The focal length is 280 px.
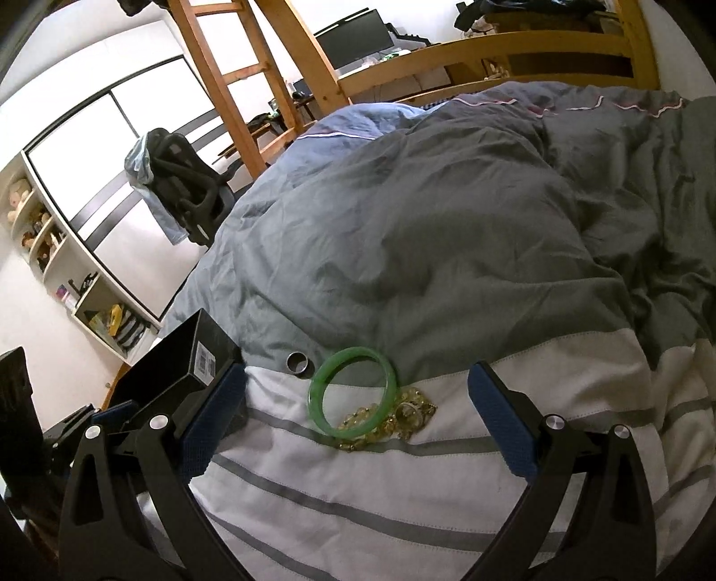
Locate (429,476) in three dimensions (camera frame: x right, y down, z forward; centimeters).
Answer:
(3.8, 10.0, 12.0)

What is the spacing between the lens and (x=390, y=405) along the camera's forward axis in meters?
0.18

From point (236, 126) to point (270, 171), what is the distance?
0.868ft

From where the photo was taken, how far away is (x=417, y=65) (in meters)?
0.60

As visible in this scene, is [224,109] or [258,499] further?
[224,109]

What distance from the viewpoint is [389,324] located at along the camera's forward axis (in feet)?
0.68

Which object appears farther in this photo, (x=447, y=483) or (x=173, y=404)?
(x=173, y=404)

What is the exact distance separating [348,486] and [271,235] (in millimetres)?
274

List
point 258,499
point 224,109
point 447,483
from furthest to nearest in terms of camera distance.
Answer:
point 224,109
point 258,499
point 447,483

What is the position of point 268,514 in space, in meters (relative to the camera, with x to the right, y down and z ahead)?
(-0.064, 0.159, 0.140)

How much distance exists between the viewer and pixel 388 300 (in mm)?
212

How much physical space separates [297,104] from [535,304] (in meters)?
1.90

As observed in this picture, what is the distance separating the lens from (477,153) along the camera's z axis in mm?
201

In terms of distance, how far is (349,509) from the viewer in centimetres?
12.9

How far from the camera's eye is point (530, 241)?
5.13 inches

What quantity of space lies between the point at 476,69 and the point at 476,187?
5.979 ft

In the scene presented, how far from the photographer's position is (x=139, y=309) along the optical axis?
1570 mm

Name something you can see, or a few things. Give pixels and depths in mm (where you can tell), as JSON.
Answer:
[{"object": "silver ring", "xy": [296, 361]}, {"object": "yellow beads", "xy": [403, 416], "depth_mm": 163}, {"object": "box", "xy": [179, 371]}, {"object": "rumpled grey duvet", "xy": [425, 224], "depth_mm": 191}, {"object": "green bangle", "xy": [354, 393]}]
